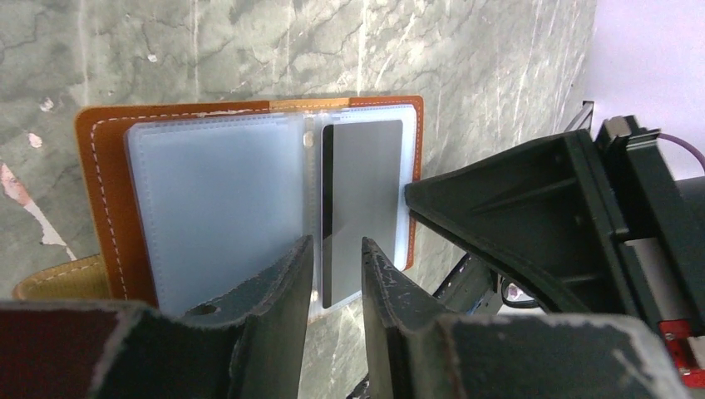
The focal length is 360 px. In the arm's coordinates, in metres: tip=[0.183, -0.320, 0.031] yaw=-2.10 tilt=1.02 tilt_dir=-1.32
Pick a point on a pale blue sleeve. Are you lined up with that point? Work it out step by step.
Pale blue sleeve: pixel (216, 208)
Where the gripper would land if lowered vertically: (312, 235)
Offset right in the image ~ -0.042 m
Offset up in the image ~ 0.021 m
Image right, in the arm's axes = (cos(yaw), sin(yaw)) = (cos(-2.10), sin(-2.10)) = (-0.505, -0.863)
Image up, in the arm's axes = (-sin(yaw), cos(yaw)) = (0.863, -0.505)
Move = offset right * image right + offset up * image up = -0.042 * (-0.505, -0.863) + 0.021 * (0.863, -0.505) = (0.039, 0.026) m
New position = tip + move = (0.183, -0.320) + (0.039, 0.026) = (0.222, -0.294) m
Distance to move = sqrt(0.039**2 + 0.026**2) = 0.047 m
Lined up (within 0.02 m)? 0.047 >= 0.02, so no
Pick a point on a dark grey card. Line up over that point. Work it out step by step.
Dark grey card: pixel (362, 208)
Where the gripper would land if lowered vertically: (312, 235)
Offset right in the image ~ 0.032 m
Offset up in the image ~ 0.007 m
Image right, in the arm's axes = (cos(yaw), sin(yaw)) = (cos(-2.10), sin(-2.10)) = (-0.505, -0.863)
Image up, in the arm's axes = (-sin(yaw), cos(yaw)) = (0.863, -0.505)
Move = offset right * image right + offset up * image up = 0.032 * (-0.505, -0.863) + 0.007 * (0.863, -0.505) = (-0.010, -0.031) m
New position = tip + move = (0.183, -0.320) + (-0.010, -0.031) = (0.173, -0.351) m
Distance to move = sqrt((-0.010)**2 + (-0.031)**2) = 0.033 m
Lined up to begin with (within 0.02 m)? 0.033 >= 0.02, so no
